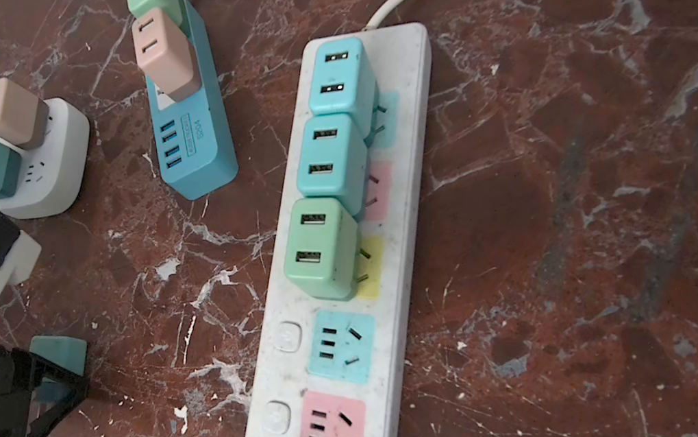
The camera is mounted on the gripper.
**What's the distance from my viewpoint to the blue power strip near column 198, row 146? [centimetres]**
32.3 cm

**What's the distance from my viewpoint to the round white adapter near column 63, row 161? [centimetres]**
36.4 cm

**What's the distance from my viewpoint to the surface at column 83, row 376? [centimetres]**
31.5 cm

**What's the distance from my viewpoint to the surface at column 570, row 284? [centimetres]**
26.9 cm

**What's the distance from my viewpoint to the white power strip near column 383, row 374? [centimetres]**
24.5 cm

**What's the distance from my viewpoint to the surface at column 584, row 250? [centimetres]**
27.3 cm

